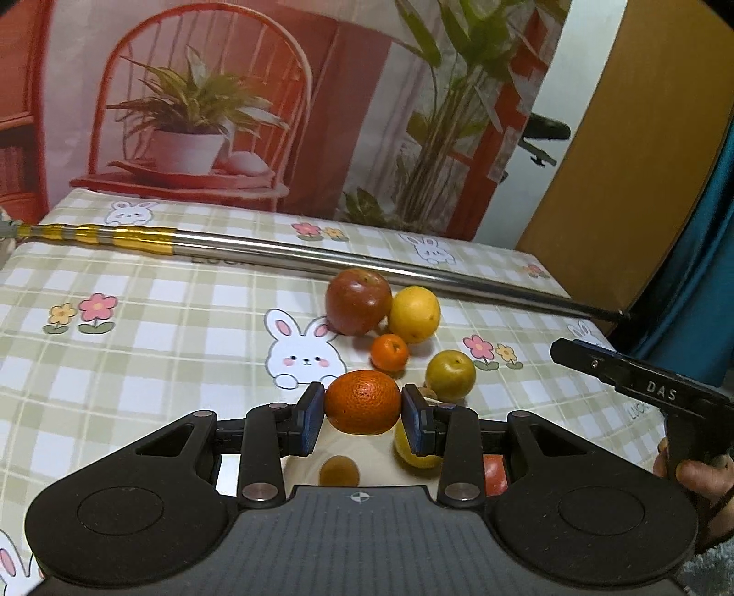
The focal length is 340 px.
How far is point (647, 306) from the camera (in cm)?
56.1
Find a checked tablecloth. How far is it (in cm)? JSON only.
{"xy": [137, 344], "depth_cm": 23.5}
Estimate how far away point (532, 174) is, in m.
0.903
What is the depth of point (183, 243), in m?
0.323
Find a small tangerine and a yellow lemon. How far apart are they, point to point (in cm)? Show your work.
Small tangerine: at (389, 351), depth ~ 29.0 cm
Yellow lemon: at (414, 314), depth ~ 30.8 cm
Gap in the image plane ~ 3.9 cm
Depth gap = 30.8 - 29.0 = 1.8 cm
Distance = sqrt(gap in the image plane**2 + depth gap**2) = sqrt(3.9**2 + 1.8**2) = 4.3 cm
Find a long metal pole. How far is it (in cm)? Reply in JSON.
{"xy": [320, 256], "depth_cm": 36.9}
